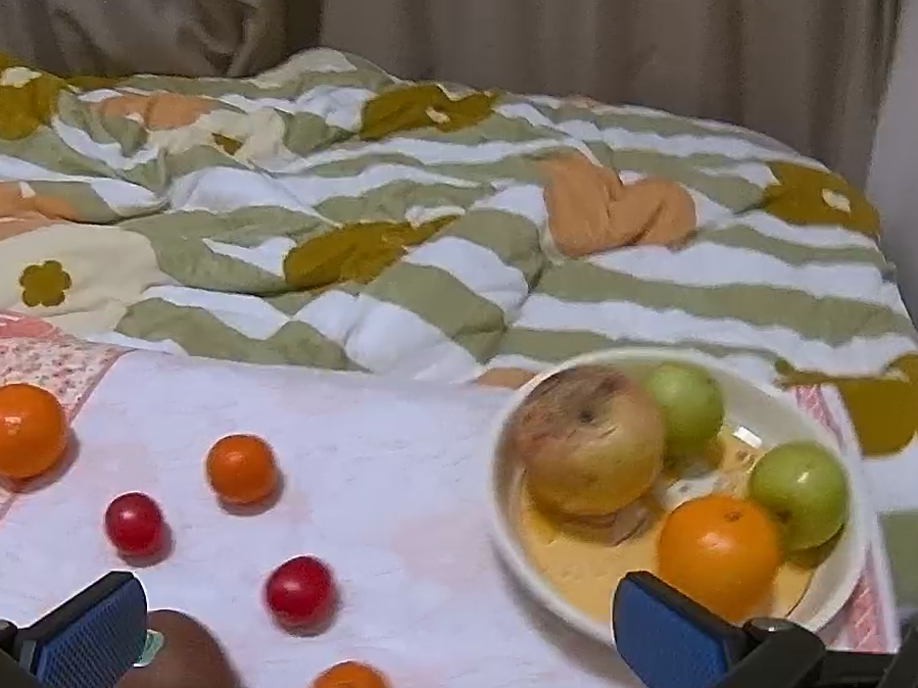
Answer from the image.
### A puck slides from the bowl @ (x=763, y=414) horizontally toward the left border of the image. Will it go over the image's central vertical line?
yes

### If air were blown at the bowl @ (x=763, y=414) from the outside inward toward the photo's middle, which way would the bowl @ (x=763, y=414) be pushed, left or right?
left

